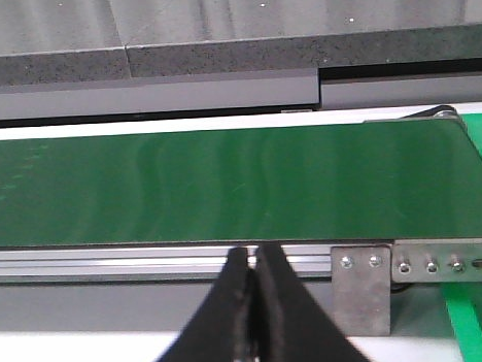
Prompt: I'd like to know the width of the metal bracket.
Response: 1.3 in

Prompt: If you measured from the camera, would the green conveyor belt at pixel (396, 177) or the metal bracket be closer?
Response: the metal bracket

